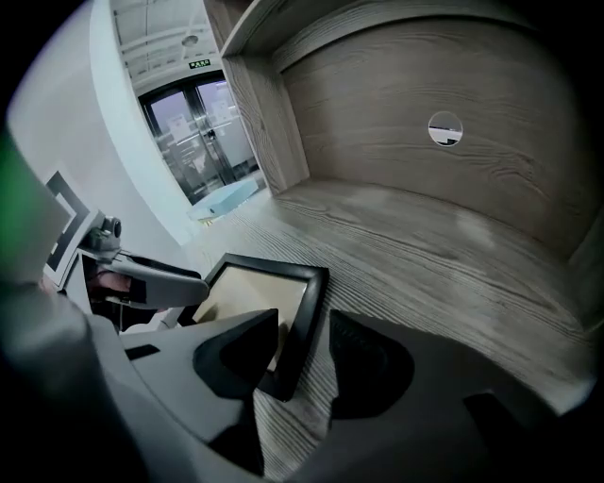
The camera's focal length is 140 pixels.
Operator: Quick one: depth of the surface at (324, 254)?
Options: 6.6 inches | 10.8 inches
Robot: 6.6 inches
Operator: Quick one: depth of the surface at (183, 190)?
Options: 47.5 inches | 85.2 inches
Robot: 85.2 inches
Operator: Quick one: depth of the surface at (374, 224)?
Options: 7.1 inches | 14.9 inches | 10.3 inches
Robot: 7.1 inches
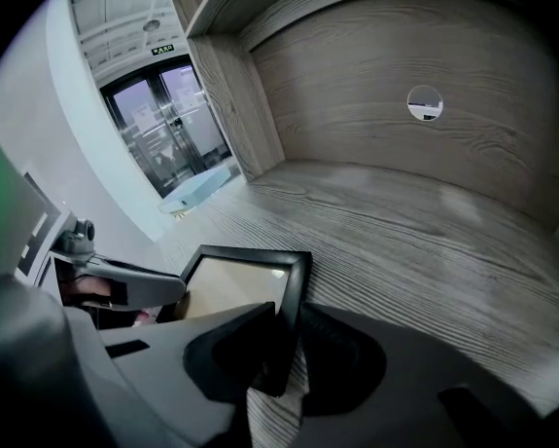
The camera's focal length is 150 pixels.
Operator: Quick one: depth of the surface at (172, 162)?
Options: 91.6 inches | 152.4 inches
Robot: 91.6 inches
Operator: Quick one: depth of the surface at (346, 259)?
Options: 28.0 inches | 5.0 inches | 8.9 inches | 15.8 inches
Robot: 5.0 inches
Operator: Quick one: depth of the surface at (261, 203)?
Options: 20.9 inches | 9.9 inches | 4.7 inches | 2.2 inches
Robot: 9.9 inches
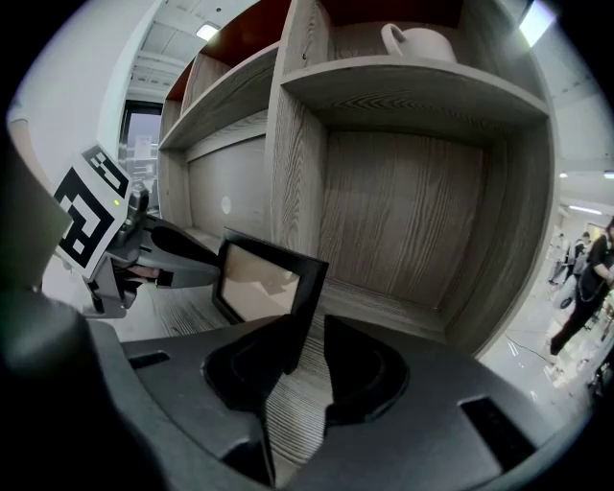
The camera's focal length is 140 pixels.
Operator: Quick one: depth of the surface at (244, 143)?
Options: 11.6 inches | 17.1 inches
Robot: 11.6 inches
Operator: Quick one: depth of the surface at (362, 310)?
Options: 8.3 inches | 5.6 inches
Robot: 8.3 inches
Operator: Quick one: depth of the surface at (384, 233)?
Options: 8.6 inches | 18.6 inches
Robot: 8.6 inches
